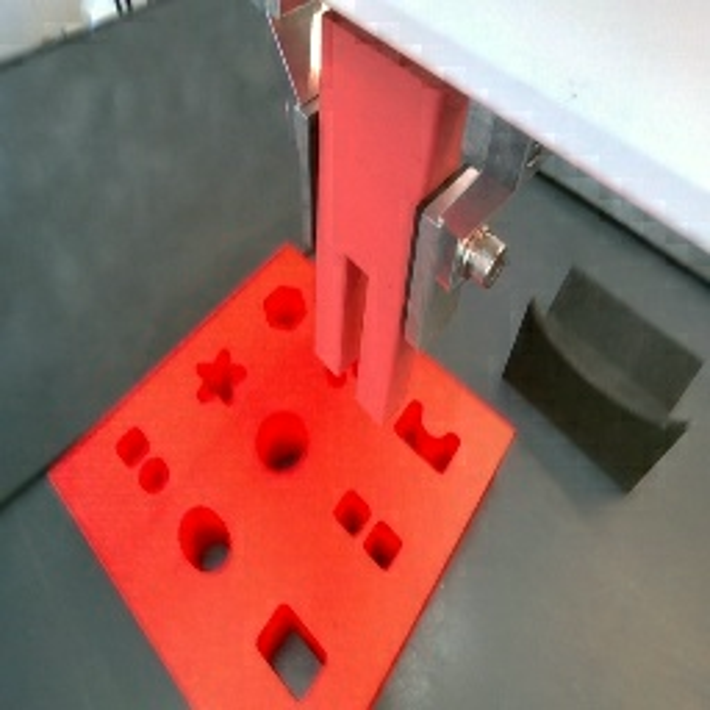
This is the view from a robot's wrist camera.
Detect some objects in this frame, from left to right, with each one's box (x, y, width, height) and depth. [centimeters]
1. red board with holes: [50, 247, 463, 463]; 27.1 cm
2. black plastic block: [505, 269, 197, 222]; 39.0 cm

